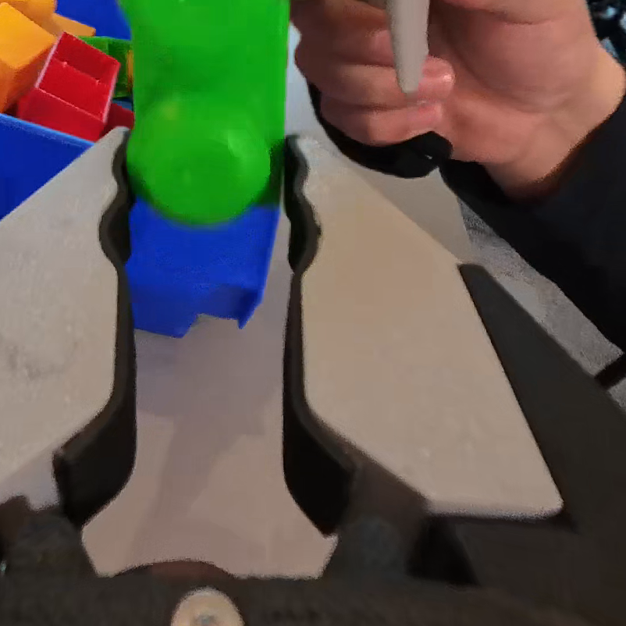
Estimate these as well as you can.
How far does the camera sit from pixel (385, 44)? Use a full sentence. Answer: In camera coordinates, pixel (385, 44) has a depth of 0.195 metres.
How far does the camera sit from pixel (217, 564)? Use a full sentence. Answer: In camera coordinates, pixel (217, 564) has a depth of 0.236 metres.
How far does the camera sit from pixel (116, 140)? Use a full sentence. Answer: In camera coordinates, pixel (116, 140) has a depth of 0.115 metres.
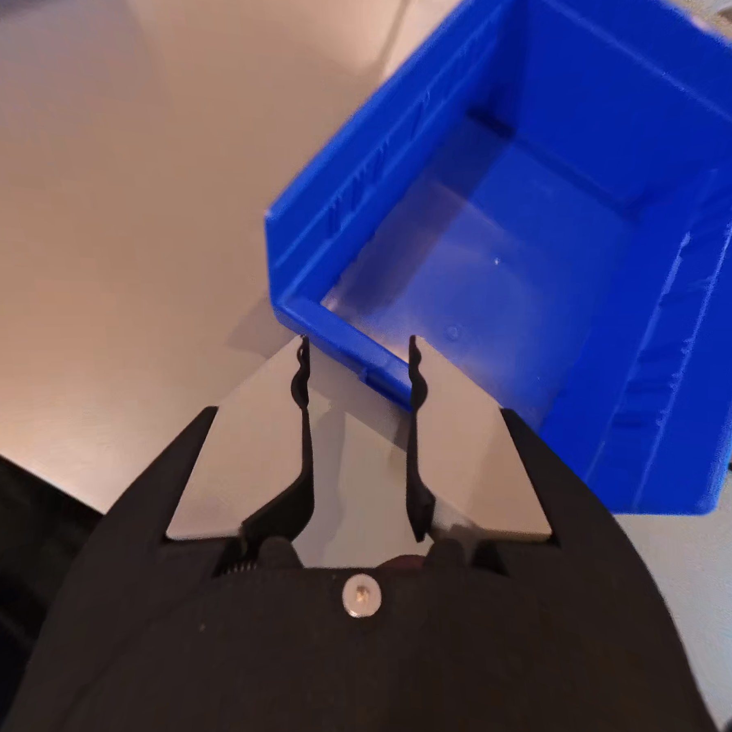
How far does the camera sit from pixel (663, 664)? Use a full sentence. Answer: In camera coordinates, pixel (663, 664) has a depth of 0.046 metres.
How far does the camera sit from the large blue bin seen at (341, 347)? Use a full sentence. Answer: In camera coordinates, the large blue bin seen at (341, 347) has a depth of 0.176 metres.
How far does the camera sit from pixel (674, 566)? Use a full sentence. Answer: In camera coordinates, pixel (674, 566) has a depth of 0.230 metres.
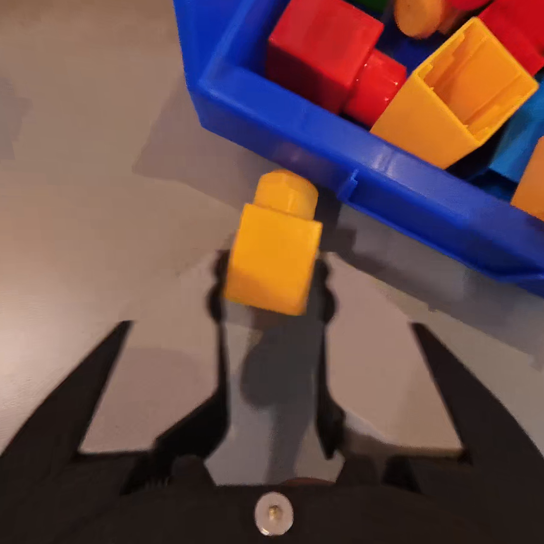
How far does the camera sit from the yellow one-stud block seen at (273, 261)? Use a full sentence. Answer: In camera coordinates, the yellow one-stud block seen at (273, 261) has a depth of 0.127 metres.
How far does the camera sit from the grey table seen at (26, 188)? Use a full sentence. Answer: In camera coordinates, the grey table seen at (26, 188) has a depth of 0.155 metres.
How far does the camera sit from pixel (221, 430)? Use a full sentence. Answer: In camera coordinates, pixel (221, 430) has a depth of 0.073 metres.
